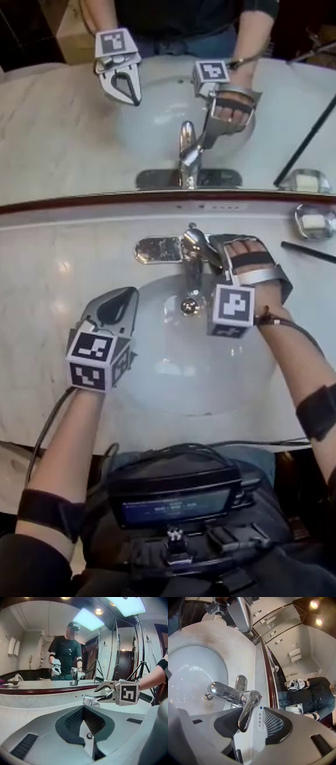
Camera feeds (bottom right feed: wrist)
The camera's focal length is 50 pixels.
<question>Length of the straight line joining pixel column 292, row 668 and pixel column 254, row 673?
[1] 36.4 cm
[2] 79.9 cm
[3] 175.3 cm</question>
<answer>3</answer>
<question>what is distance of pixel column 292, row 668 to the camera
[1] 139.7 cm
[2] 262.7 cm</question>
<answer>1</answer>
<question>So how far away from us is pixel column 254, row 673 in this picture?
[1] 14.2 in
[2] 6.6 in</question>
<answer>1</answer>
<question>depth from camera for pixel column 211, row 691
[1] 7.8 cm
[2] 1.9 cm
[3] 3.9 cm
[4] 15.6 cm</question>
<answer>1</answer>
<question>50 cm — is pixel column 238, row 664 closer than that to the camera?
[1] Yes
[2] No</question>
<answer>1</answer>
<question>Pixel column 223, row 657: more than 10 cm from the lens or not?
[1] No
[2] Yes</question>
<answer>2</answer>
